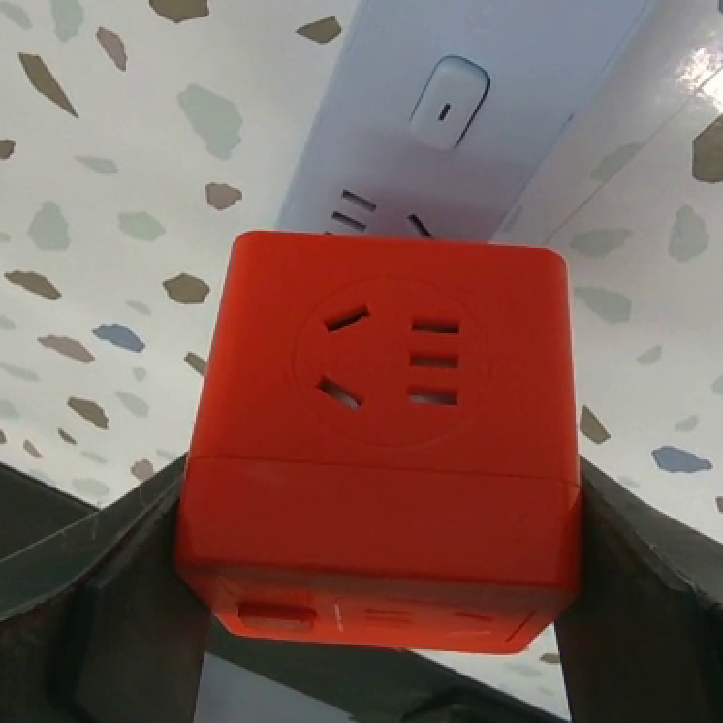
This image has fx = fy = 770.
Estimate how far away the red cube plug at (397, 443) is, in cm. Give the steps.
Physical size: about 5.8 cm
Opposite edges: (195, 432), (576, 454)
Apparent size = sqrt((576 - 195)^2 + (454 - 432)^2) = 382 px
Distance = focal length * physical size / apparent size = 770 * 5.8 / 382 = 11.7 cm
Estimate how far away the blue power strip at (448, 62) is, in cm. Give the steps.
Physical size: about 4.3 cm
Opposite edges: (353, 25), (577, 112)
Apparent size = sqrt((577 - 353)^2 + (112 - 25)^2) = 240 px
Distance = focal length * physical size / apparent size = 770 * 4.3 / 240 = 13.8 cm
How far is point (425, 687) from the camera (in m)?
0.434
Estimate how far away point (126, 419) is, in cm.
30.2
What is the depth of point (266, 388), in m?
0.118
